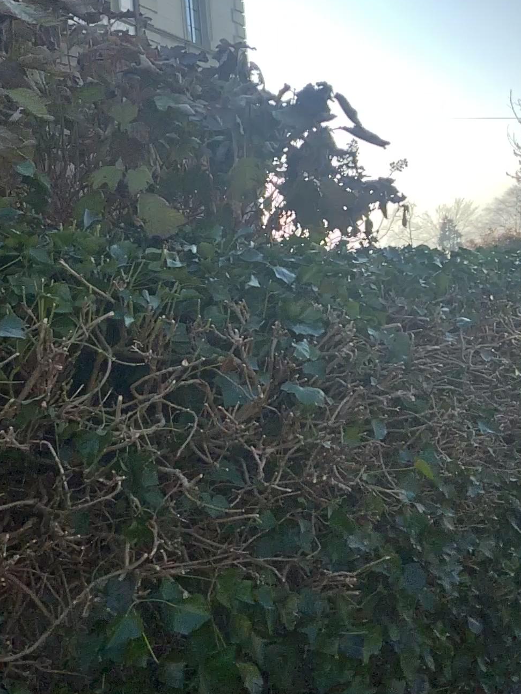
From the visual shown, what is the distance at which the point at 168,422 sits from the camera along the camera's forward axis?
1.76m

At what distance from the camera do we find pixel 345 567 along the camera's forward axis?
1.70 meters

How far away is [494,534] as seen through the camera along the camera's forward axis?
2.74 m

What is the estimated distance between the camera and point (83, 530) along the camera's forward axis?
1.46 m

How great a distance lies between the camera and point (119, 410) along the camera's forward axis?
1.58 meters

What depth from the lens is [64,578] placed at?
154cm

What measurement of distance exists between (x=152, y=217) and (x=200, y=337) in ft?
1.37

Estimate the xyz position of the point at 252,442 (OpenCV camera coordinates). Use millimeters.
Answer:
(-16, 192, 1747)

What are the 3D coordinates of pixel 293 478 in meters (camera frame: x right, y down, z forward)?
(0.07, 0.27, 1.78)

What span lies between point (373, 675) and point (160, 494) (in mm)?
556

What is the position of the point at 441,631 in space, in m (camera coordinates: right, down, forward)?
(0.43, 0.67, 2.07)

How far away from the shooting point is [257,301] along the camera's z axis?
6.05 ft

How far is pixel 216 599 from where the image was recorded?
1.40 metres

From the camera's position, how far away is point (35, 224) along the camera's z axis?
180 cm

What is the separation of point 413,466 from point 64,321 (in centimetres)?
92
